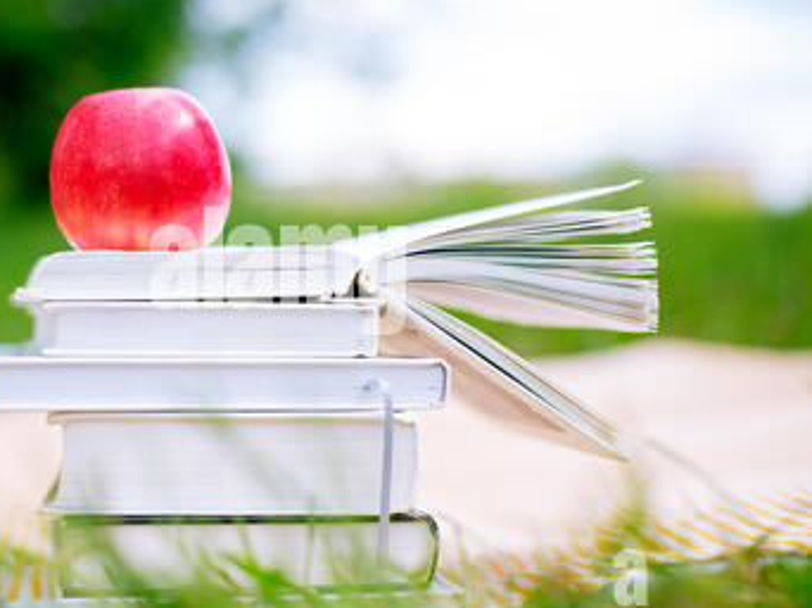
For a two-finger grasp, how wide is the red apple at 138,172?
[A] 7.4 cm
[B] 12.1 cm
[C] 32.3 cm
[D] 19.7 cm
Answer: A
